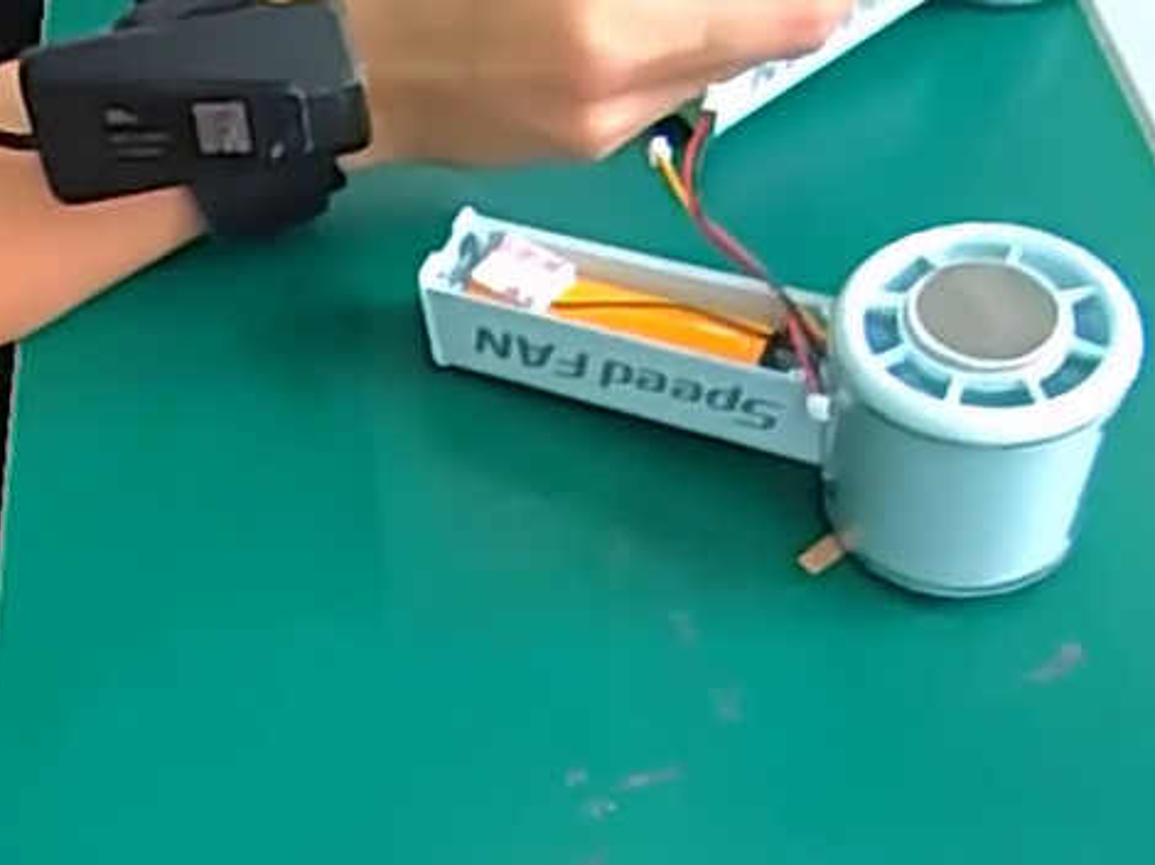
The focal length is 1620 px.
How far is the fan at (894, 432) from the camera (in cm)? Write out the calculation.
Edge pixels: (462, 209), (1096, 464)
Real size ≈ 14.9 cm
Size in the image = √((1096 − 462)² + (464 − 209)²) = 683 px
Depth = focal length × real size ÷ size in the image = 1620 × 14.9 ÷ 683 = 35.3 cm
